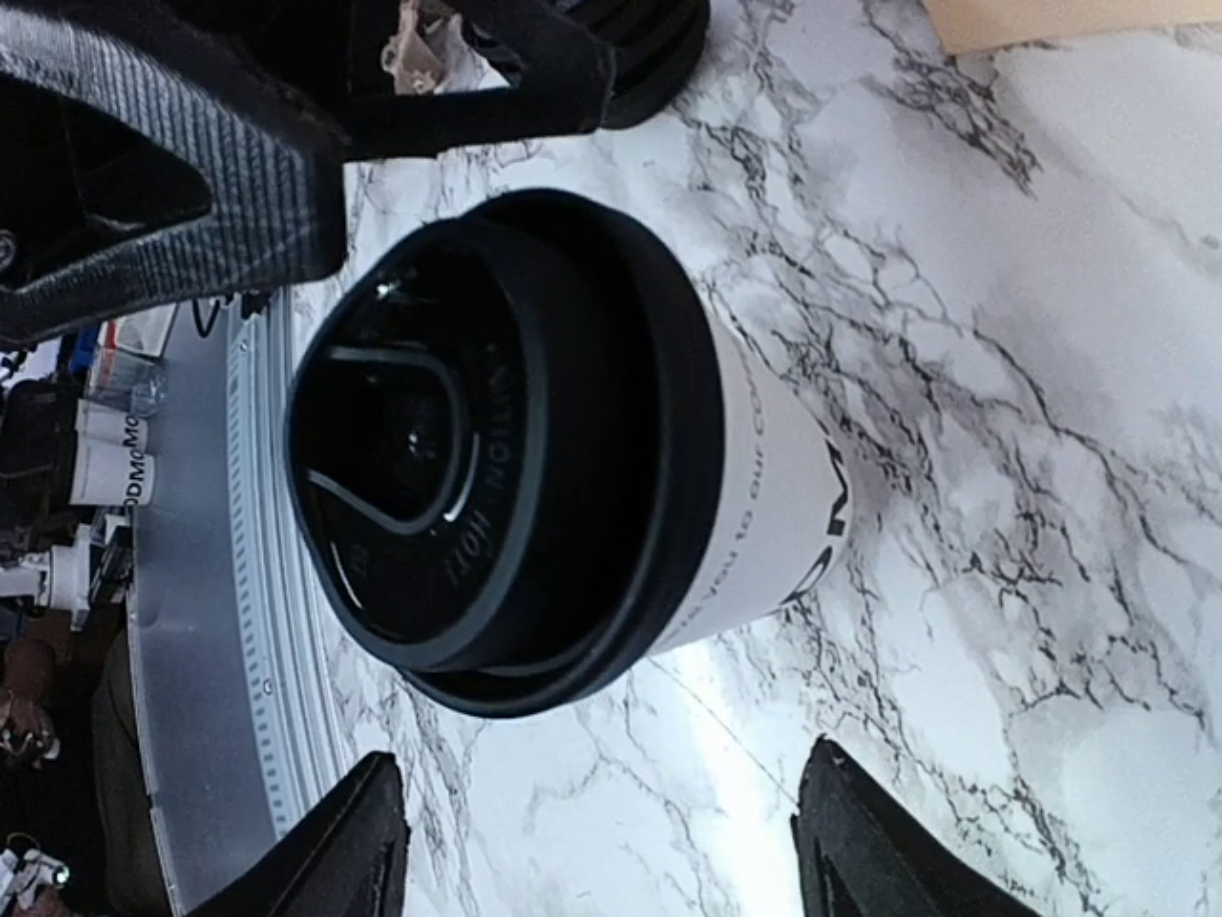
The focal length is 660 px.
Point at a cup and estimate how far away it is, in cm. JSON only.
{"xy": [573, 440], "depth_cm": 7.9}
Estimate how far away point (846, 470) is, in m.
0.177
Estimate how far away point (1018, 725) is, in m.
0.135
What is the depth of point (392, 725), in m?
0.290
